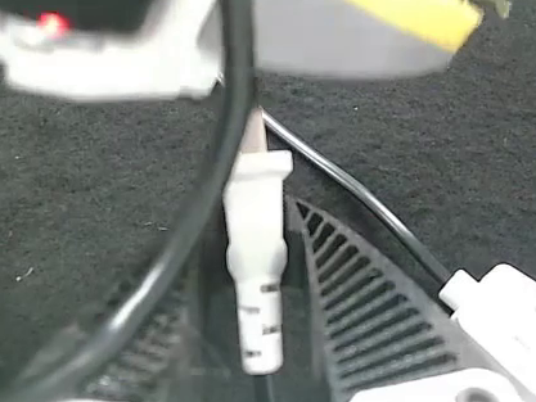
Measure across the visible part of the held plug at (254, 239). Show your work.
Physical span ≈ 1.1 cm
Opposite edges: (228, 238), (284, 241)
Span in the image = √((284 - 228)² + (241 - 238)²) = 56 px
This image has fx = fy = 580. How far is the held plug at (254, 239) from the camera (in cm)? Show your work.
Depth = focal length × physical span / span in the image = 580 × 1.1 / 56 = 11.4 cm
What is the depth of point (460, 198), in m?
0.207
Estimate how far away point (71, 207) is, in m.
0.184
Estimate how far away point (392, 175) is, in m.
0.209
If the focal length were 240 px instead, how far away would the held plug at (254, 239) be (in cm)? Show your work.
Depth = focal length × physical span / span in the image = 240 × 1.1 / 56 = 4.7 cm
